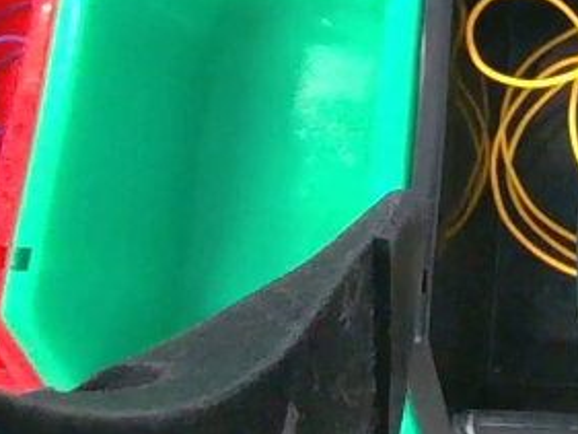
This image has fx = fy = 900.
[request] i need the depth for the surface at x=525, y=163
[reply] 30.8 cm.
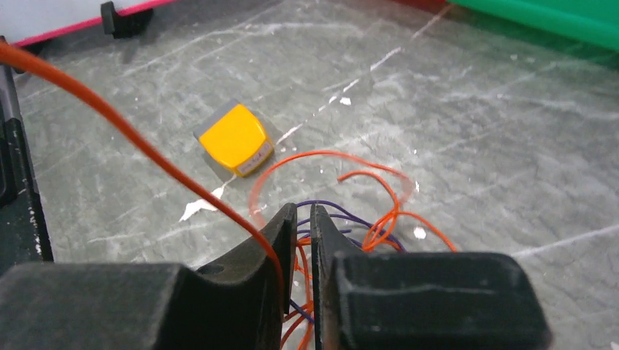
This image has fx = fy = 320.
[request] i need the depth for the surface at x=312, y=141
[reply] 23.3 cm.
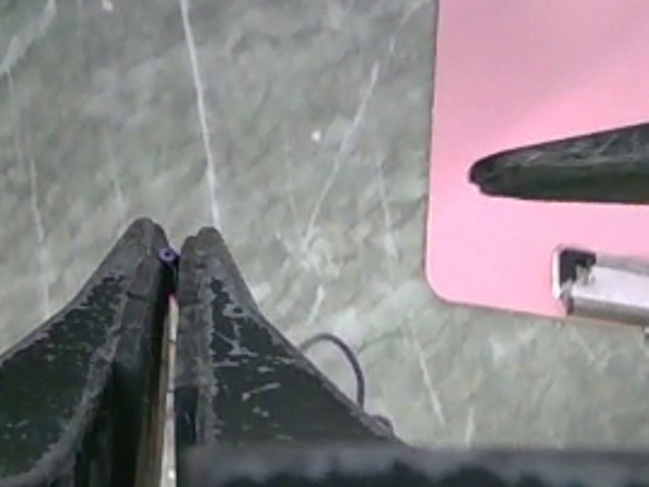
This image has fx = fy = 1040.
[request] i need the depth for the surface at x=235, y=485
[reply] 3.4 cm.
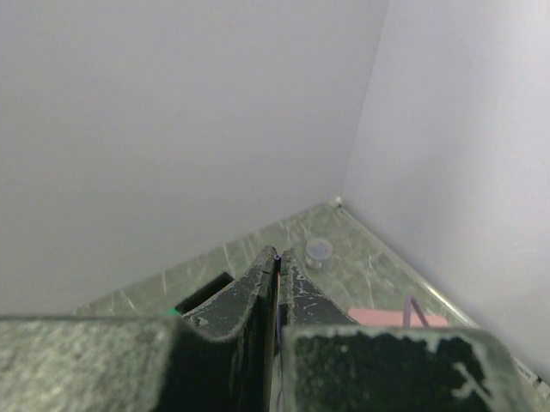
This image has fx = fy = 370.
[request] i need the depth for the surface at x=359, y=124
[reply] 92.9 cm.
